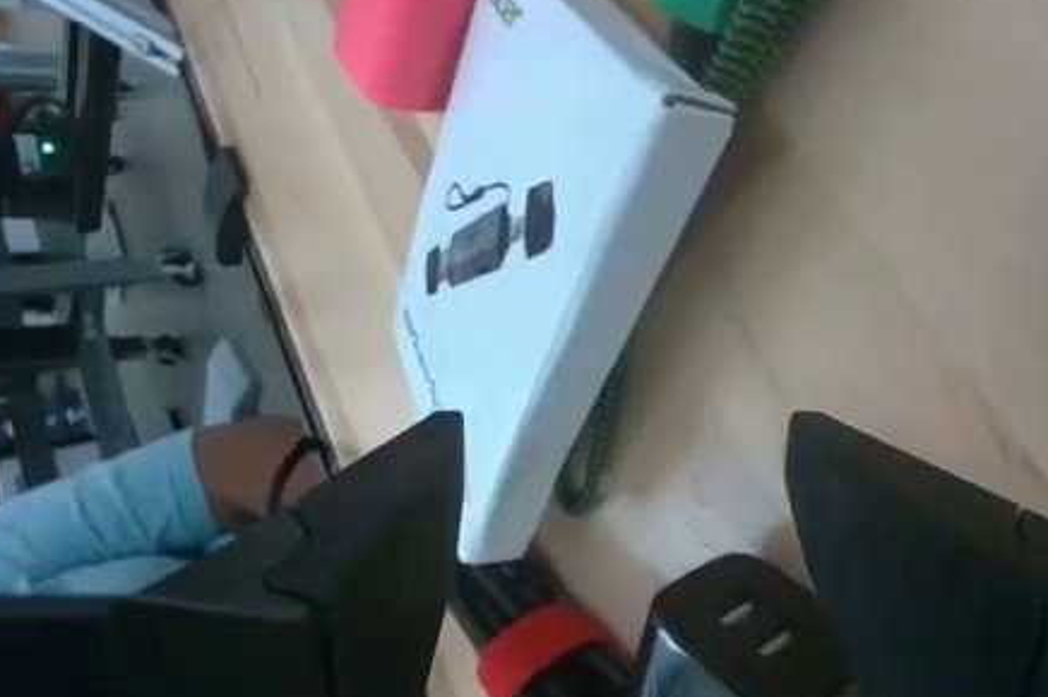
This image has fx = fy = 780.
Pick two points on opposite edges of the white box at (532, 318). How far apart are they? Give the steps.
Actual span ≈ 12.2 cm
Edges: (465, 561), (620, 8)
Apparent span = sqrt((620 - 465)^2 + (561 - 8)^2) = 574 px
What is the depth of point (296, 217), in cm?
31.6
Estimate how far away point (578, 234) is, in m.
0.14
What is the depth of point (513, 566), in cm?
20.1
